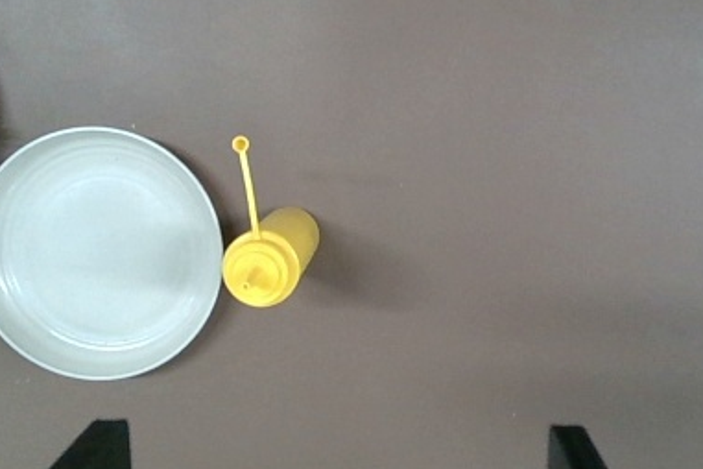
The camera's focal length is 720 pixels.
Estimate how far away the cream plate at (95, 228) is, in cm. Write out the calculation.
Actual span ≈ 19.8 cm
Edges: (95, 128), (95, 379)
Span in the image = 379 − 128 = 251 px
Depth = focal length × actual span / span in the image = 720 × 19.8 / 251 = 56.8 cm
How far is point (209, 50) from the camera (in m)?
0.565
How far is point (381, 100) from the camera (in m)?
0.571
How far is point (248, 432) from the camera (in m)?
0.589
